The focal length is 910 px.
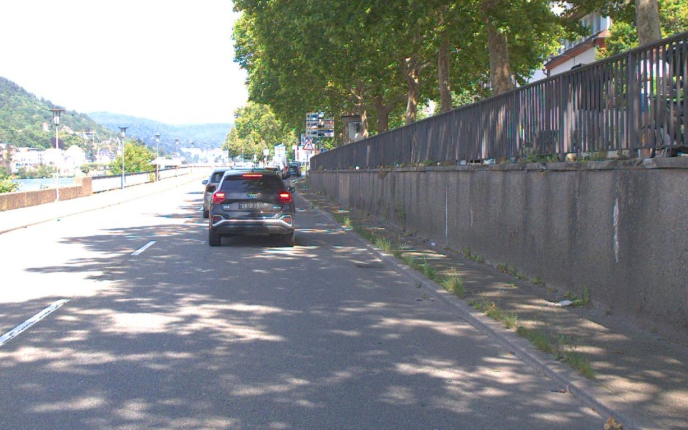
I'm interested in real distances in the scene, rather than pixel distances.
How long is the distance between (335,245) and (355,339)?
427 inches

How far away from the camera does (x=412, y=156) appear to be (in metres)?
21.7

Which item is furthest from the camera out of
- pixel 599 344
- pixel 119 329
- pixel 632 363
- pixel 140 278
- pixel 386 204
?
pixel 386 204

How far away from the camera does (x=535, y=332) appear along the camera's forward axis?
7731 millimetres

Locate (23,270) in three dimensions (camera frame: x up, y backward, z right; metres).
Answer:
(-0.85, -14.12, -5.09)

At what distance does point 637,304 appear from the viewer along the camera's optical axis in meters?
8.54

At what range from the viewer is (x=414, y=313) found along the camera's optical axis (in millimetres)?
10136

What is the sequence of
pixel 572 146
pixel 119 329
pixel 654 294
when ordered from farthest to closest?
pixel 572 146
pixel 119 329
pixel 654 294

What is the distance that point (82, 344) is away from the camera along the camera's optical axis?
314 inches

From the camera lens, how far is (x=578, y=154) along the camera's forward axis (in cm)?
1083

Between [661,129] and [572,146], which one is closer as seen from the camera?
[661,129]

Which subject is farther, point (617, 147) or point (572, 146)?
point (572, 146)

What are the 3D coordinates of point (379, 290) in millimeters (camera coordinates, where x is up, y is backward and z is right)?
(-941, -12020, 464)

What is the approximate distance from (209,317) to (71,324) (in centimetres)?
144

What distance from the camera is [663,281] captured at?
8033mm

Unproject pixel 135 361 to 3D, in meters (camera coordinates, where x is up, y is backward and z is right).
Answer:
(-1.13, -7.29, -1.68)

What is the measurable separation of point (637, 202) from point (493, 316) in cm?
173

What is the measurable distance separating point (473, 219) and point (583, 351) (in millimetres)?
7648

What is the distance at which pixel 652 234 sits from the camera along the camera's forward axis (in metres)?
8.24

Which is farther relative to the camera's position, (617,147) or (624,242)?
(617,147)

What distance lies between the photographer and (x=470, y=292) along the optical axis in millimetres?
10794

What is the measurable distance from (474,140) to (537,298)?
5606 mm

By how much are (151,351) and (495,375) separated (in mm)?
2915
